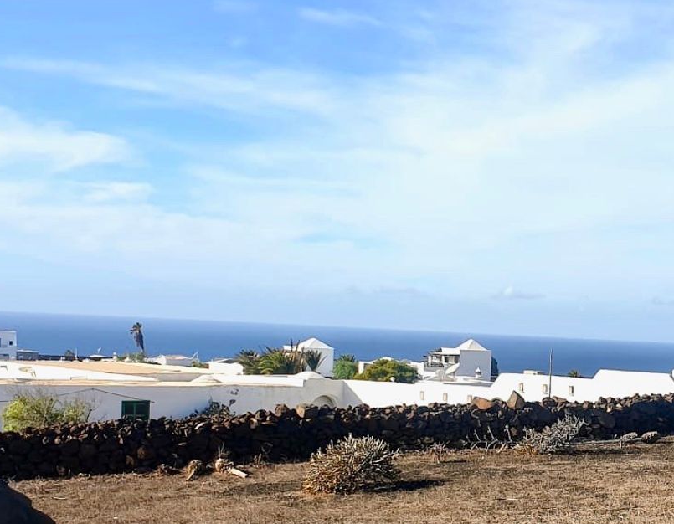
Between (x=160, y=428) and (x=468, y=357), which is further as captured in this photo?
(x=468, y=357)

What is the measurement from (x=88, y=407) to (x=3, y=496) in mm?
22653

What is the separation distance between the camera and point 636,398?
23148mm

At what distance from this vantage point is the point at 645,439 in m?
20.4

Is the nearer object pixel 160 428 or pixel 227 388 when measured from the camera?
pixel 160 428

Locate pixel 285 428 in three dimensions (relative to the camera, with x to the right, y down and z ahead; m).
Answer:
(-0.85, 2.82, 19.75)

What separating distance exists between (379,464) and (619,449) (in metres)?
5.27

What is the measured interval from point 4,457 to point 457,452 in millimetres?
7185

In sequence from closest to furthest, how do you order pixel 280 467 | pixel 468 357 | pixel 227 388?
pixel 280 467
pixel 227 388
pixel 468 357

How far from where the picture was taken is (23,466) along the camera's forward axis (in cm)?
1878

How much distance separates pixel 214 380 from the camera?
34.6m

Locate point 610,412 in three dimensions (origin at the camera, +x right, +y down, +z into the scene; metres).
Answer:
(5.24, 2.90, 21.68)

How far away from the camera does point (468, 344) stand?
226ft

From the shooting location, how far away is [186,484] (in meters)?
17.2

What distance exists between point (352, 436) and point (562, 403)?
516cm

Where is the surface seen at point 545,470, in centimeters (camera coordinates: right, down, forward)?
(306, 308, 1673)

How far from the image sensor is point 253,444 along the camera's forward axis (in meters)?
19.5

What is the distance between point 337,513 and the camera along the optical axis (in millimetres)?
13859

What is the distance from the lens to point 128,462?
1908 centimetres

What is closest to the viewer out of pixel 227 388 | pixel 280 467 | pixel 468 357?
pixel 280 467

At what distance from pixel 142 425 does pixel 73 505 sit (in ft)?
14.2

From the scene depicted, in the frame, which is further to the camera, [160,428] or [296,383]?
[296,383]

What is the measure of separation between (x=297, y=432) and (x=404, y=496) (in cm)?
505
